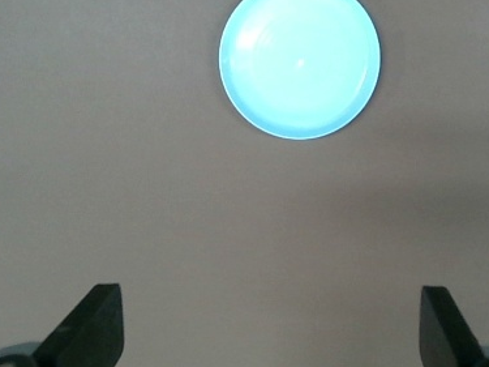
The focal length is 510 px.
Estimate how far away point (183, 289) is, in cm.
63.3
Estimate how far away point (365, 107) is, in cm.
60.7
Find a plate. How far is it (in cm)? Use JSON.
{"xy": [300, 45], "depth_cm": 59.1}
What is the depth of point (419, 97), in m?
0.605
